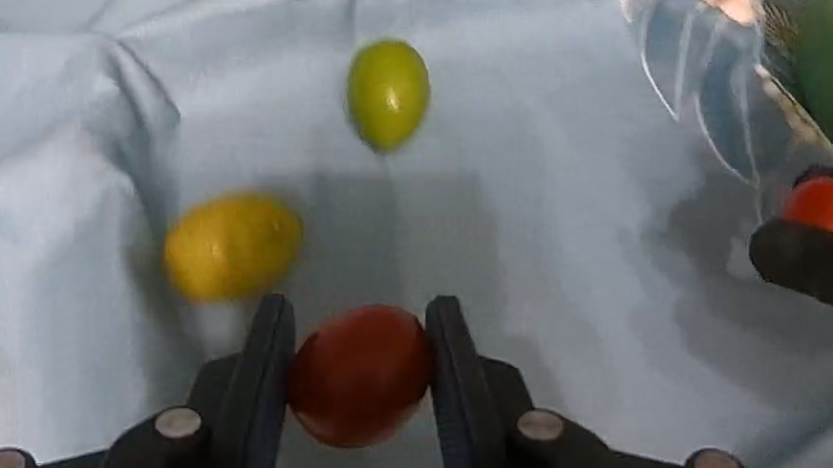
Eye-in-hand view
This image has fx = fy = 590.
Prompt: Should a gripper that must stay clear of the yellow-green oval fruit at column 231, row 244 avoid moving left from the smooth green oval fruit at column 386, row 95, as seen by the camera?
Response: yes

Prompt: If someone said the yellow-green oval fruit at column 231, row 244 is to the right of the dark red round tomato at column 360, row 388 in this photo, would they be right?
Response: no

Prompt: Raising the minimum range of a depth filter until one of the dark red round tomato at column 360, row 388 or the yellow-green oval fruit at column 231, row 244 is dropped, which goes first?
Response: the dark red round tomato

Prompt: If this were one lens of a stereo pair, which would show the larger disparity between left and right images: the dark red round tomato at column 360, row 388 or the yellow-green oval fruit at column 231, row 244?
Response: the dark red round tomato

